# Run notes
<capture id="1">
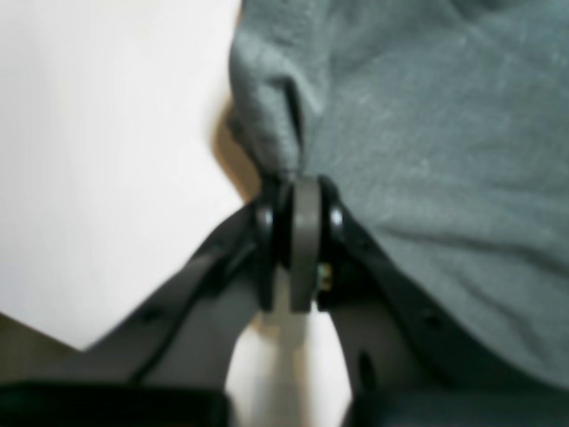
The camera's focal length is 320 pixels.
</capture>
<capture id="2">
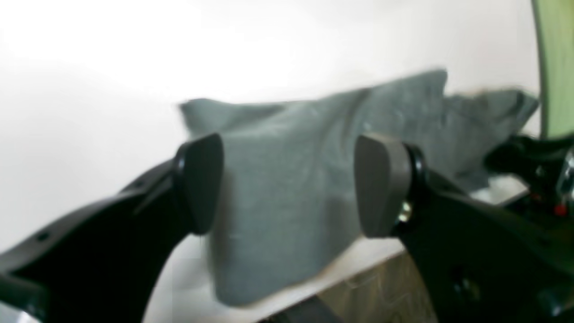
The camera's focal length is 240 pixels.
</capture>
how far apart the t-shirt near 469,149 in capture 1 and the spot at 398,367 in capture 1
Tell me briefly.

Just about 11 cm.

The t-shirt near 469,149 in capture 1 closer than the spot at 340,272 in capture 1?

No

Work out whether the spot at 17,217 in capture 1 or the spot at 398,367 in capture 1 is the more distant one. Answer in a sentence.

The spot at 17,217 in capture 1 lies farther out.

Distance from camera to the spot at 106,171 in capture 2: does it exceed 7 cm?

Yes

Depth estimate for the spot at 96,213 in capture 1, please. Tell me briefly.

Somewhere near 12 cm.

